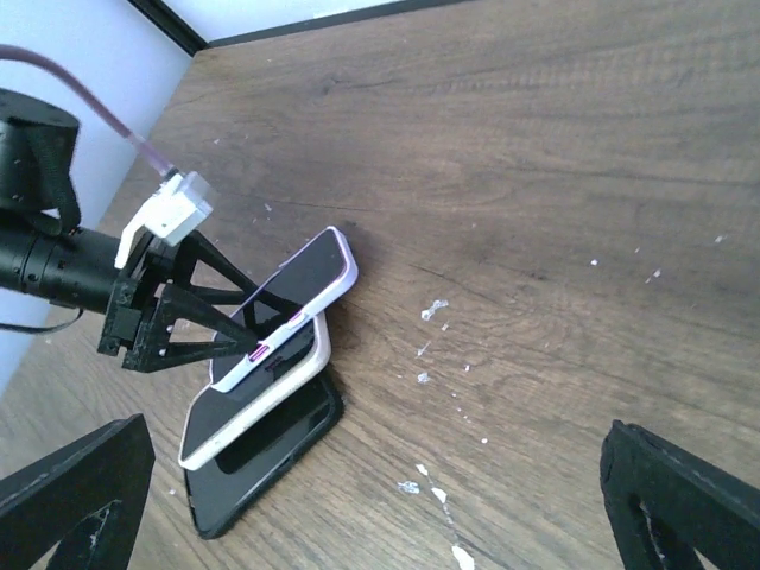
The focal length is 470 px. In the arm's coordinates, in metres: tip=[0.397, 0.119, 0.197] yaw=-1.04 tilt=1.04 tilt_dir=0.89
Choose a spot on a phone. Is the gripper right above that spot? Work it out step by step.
Phone: at (254, 462)
Going straight down, the gripper lands at: (571, 501)
Offset right in the image ≈ -0.214 m
Offset up in the image ≈ 0.032 m
Image right, in the arm's axes = (cos(yaw), sin(yaw)) = (cos(-1.04), sin(-1.04)) = (0.506, -0.862)
Image up, in the arm's axes = (-sin(yaw), cos(yaw)) = (0.862, 0.506)
Move = offset right × image right + offset up × image up = -0.214 × (0.506, -0.862) + 0.032 × (0.862, 0.506) = (-0.081, 0.201) m
Target = tip + move = (0.397, 0.119) + (-0.081, 0.201) = (0.316, 0.320) m
Length of the move = √((-0.081)² + 0.201²) = 0.217 m
Lined up (within 0.02 m)? 0.217 ≥ 0.02, so no
